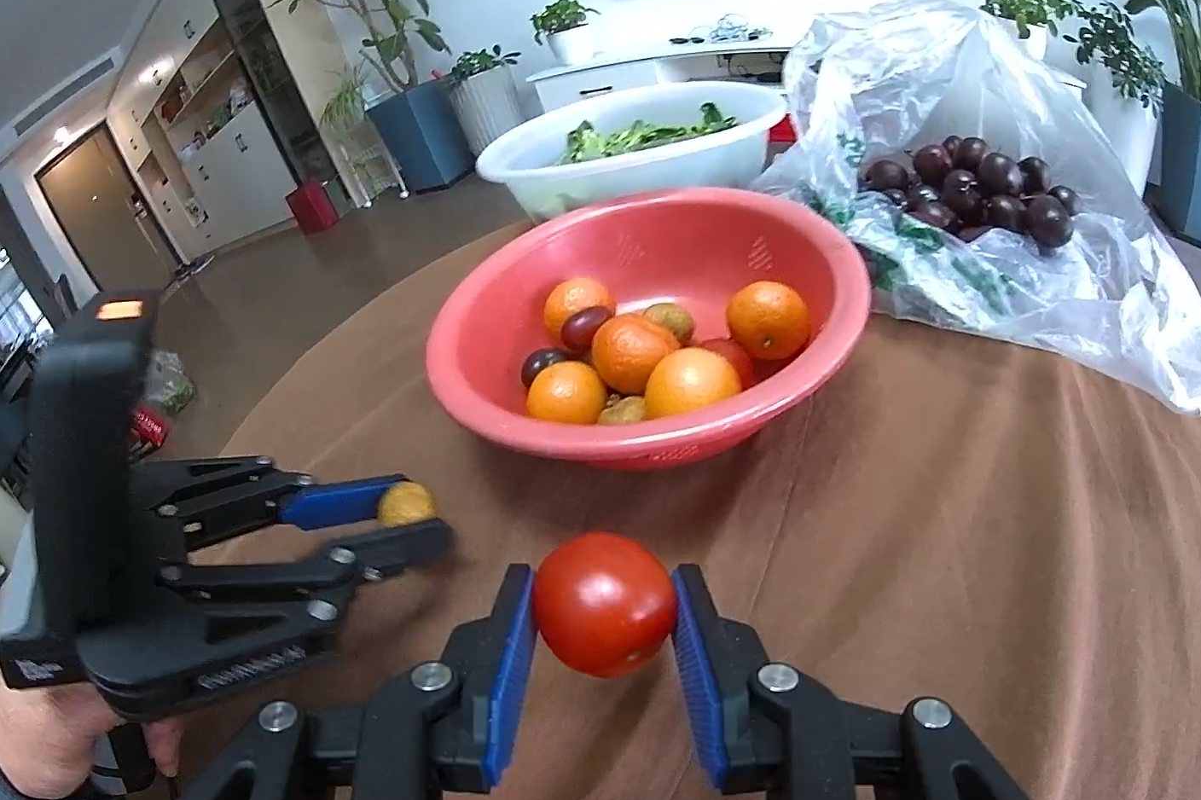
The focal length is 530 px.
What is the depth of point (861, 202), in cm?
21.3
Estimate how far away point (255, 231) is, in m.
3.15
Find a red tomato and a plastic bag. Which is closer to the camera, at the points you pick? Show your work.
Red tomato: pixel (601, 592), depth ≈ 10.5 cm
Plastic bag: pixel (171, 388), depth ≈ 149.0 cm
Compare the depths: 10.5 < 149.0
Closer to the camera: red tomato
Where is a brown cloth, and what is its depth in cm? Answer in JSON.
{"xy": [990, 526], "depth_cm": 15.7}
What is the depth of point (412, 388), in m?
0.31
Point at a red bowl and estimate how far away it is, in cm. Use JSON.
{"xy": [692, 249], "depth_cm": 27.9}
